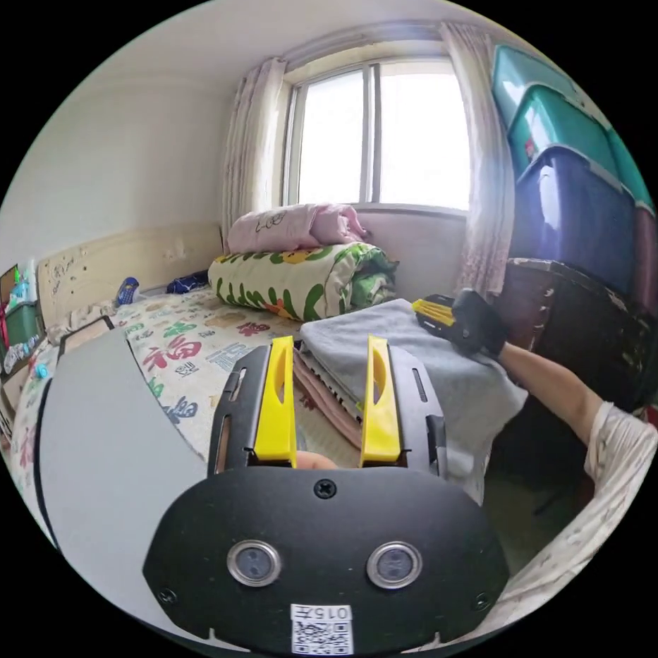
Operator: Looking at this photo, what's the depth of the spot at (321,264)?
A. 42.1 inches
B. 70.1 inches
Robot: A. 42.1 inches
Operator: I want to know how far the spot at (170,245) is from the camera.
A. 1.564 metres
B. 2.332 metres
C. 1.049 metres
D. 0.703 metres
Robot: B. 2.332 metres
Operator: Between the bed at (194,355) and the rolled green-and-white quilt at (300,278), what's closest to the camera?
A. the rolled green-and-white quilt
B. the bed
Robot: B. the bed
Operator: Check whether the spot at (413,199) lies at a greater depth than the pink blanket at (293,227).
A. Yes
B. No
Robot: A. Yes
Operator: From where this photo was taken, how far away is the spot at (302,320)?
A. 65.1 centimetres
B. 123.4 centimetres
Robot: B. 123.4 centimetres
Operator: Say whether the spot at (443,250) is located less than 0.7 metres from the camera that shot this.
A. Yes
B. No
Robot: B. No
